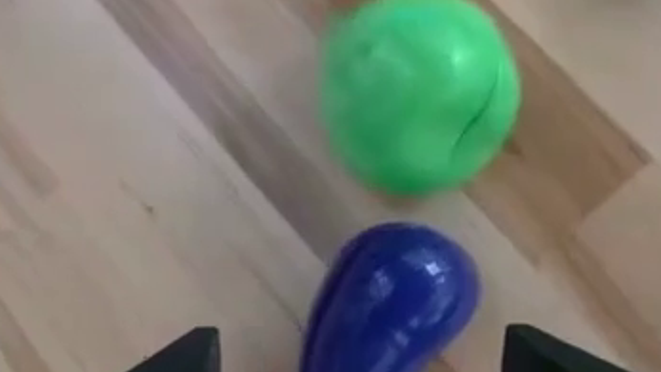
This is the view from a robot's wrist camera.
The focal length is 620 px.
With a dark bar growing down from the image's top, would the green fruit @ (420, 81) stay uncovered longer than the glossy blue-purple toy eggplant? No.
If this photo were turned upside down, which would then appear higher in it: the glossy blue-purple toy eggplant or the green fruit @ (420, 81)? The glossy blue-purple toy eggplant.
